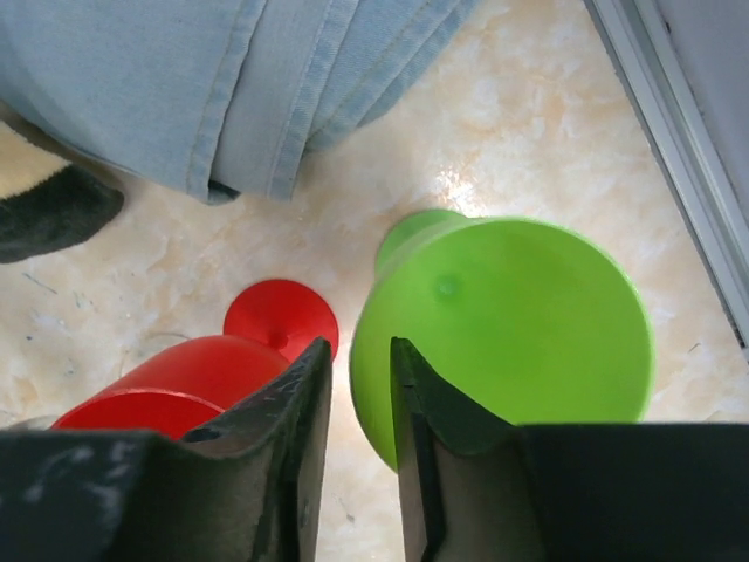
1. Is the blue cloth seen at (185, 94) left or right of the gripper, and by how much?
Left: 9.1 centimetres
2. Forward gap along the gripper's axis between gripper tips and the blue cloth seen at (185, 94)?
14.1 centimetres
